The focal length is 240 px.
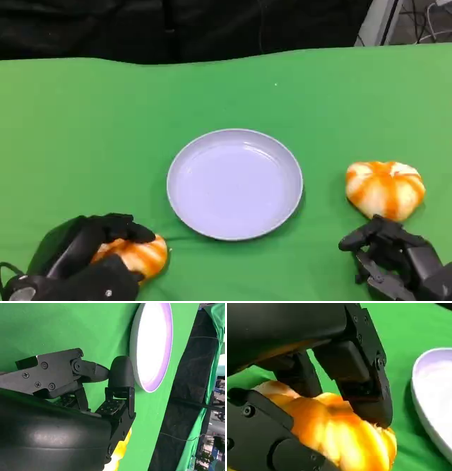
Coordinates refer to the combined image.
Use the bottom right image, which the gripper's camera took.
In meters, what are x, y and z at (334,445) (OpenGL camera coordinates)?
(-0.003, -0.031, -0.123)

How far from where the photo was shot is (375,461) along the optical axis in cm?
12.6

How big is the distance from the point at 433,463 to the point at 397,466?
0.103 feet

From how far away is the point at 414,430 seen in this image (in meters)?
0.193

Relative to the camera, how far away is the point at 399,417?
0.200 meters

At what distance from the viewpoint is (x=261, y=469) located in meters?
0.089

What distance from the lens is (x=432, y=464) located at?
17.2 centimetres

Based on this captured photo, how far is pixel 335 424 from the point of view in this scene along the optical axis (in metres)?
0.131

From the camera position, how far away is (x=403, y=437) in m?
0.185

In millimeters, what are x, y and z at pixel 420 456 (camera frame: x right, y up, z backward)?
(61, -53, -176)

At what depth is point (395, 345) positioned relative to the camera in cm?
28.6

